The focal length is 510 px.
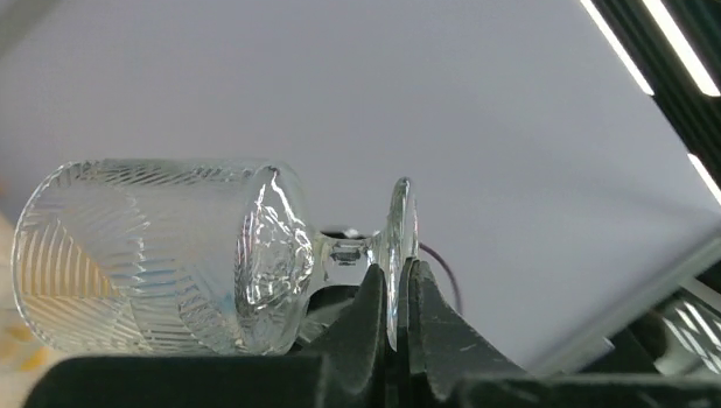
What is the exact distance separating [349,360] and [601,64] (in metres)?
0.844

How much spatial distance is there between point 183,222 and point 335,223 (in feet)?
2.493

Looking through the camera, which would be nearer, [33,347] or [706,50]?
[33,347]

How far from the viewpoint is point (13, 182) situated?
917 millimetres

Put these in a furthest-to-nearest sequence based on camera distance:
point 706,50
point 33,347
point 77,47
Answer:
point 706,50 > point 77,47 > point 33,347

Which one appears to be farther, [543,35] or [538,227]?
[538,227]

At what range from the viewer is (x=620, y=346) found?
3.200 ft

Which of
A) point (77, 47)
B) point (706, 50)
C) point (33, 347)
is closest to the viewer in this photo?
point (33, 347)

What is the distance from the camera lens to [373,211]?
87.7 centimetres

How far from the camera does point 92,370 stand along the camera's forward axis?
36mm

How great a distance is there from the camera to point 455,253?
88.2 cm

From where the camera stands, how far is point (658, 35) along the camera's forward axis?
259.6cm

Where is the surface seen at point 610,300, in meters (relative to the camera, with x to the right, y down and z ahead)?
(0.457, 0.176, 0.882)

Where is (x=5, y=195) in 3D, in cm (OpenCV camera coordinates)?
(-61.6, -1.5, 92.3)

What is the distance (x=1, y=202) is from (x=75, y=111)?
0.214m

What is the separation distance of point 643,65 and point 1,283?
3252 millimetres

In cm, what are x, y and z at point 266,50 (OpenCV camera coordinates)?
(-15.1, -24.9, 83.3)

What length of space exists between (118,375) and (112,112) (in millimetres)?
945

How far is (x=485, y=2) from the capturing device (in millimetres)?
778

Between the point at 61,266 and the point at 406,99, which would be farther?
the point at 406,99

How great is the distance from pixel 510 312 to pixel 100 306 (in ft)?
2.835

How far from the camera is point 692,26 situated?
7.638ft

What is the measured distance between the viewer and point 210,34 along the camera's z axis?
83.6cm
